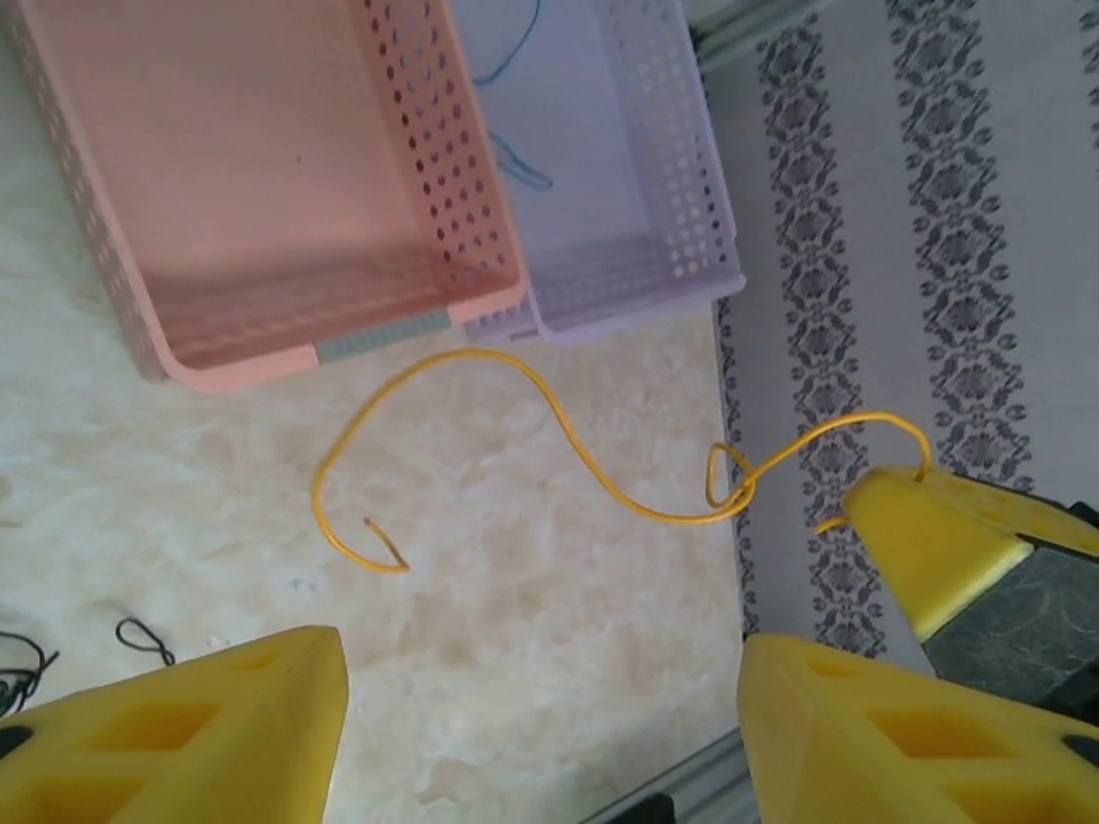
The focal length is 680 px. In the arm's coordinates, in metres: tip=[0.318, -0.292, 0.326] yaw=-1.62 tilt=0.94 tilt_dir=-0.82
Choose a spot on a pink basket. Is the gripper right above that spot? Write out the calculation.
Pink basket: pixel (280, 170)
Spot straight below the gripper: (86, 565)
Gap right in the image: about 0.073 m
Gap up in the image: about 0.224 m
Image right, in the arm's axes = (cos(yaw), sin(yaw)) = (cos(-1.62), sin(-1.62)) = (-0.049, -0.999)
Image up, in the arm's axes = (-sin(yaw), cos(yaw)) = (0.999, -0.049)
Move = gap right * image right + gap up * image up = 0.073 * (-0.049, -0.999) + 0.224 * (0.999, -0.049) = (0.220, -0.084) m
Target = tip + move = (0.318, -0.292) + (0.220, -0.084) = (0.538, -0.376) m
Distance to move = sqrt(0.220^2 + (-0.084)^2) = 0.235 m
Lined up (within 0.02 m)? 0.235 >= 0.02, so no
